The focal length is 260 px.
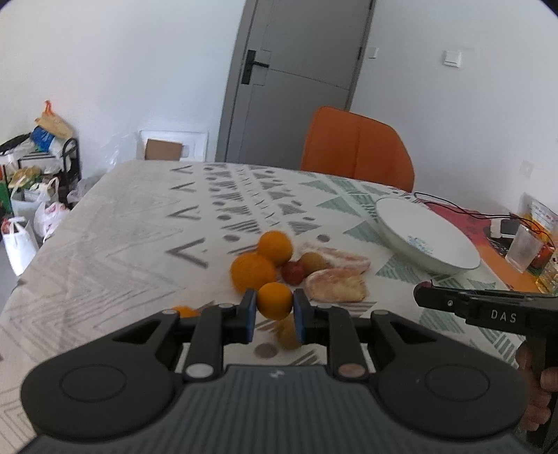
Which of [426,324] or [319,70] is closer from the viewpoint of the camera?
[426,324]

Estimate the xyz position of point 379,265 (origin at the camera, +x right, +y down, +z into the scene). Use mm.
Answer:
(132, 40, 313)

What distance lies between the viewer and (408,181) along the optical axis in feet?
2.82

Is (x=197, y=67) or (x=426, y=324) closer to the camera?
(x=426, y=324)

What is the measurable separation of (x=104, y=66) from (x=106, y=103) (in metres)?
0.26

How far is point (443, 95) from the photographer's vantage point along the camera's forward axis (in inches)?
35.83

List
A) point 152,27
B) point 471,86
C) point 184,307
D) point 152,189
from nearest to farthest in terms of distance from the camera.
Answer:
point 184,307
point 152,189
point 471,86
point 152,27

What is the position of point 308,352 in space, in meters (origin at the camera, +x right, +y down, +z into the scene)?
(0.025, 0.095, 0.191)

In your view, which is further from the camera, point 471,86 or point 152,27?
point 152,27

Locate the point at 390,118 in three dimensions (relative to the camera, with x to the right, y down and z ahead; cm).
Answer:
(65.8, -67.0, 130.0)

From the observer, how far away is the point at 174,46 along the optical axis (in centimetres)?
117.5

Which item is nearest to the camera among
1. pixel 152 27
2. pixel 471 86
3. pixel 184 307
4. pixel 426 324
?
pixel 184 307

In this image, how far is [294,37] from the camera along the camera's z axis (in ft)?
4.31

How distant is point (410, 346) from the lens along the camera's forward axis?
65 mm

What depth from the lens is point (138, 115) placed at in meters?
1.35

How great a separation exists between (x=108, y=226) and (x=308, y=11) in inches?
69.54

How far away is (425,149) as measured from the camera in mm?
1072

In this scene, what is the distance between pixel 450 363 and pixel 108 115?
72.14 inches

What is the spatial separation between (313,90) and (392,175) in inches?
40.06

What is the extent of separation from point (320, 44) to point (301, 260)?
1.71 meters

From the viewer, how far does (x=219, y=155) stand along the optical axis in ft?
5.39

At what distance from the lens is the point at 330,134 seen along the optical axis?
780mm

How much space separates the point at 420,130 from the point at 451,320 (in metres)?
1.17
